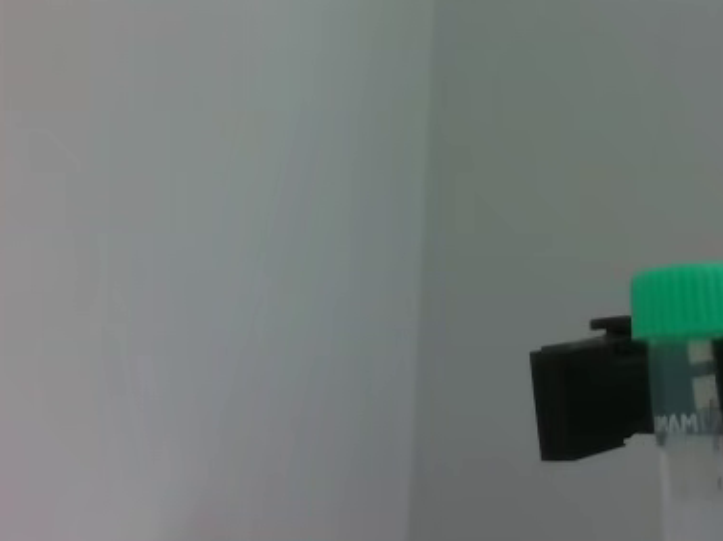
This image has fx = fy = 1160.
proximity winner the spot at pixel (230, 411) vs the spot at pixel (400, 343) - the spot at pixel (230, 411)
the spot at pixel (406, 83) camera depth - 1040 mm
the spot at pixel (676, 125) distance from lens - 964 mm
the spot at pixel (163, 119) vs the spot at pixel (488, 115) closest - the spot at pixel (163, 119)
the spot at pixel (479, 423) distance from lens - 1045 mm
measured distance the spot at pixel (230, 411) to the spot at pixel (488, 115) - 388 mm
